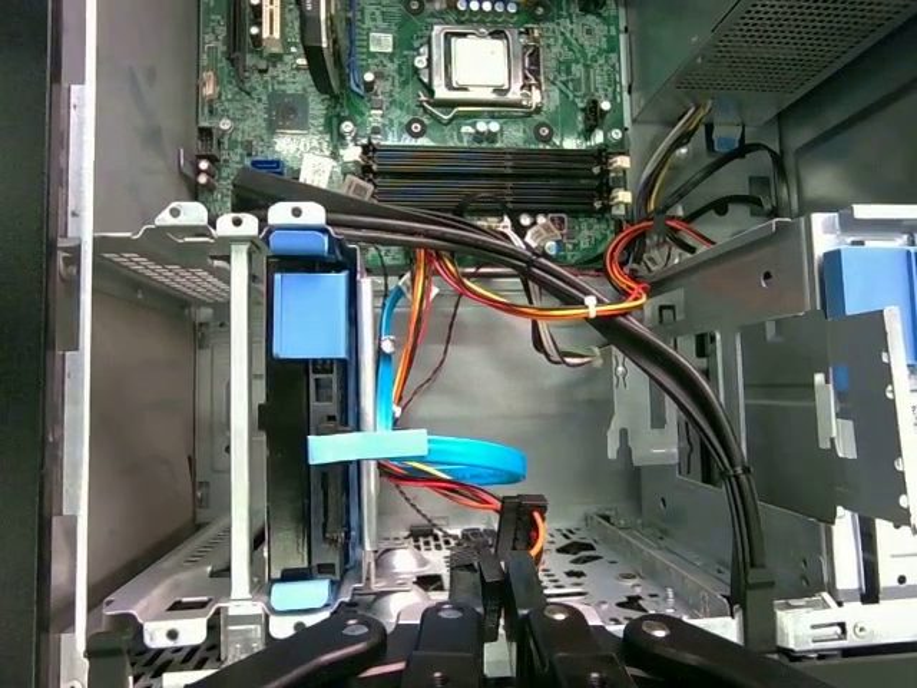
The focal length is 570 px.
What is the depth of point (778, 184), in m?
0.35
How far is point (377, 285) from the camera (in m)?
0.33
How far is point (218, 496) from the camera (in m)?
0.31
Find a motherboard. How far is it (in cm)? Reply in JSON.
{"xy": [476, 108], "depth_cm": 32.9}
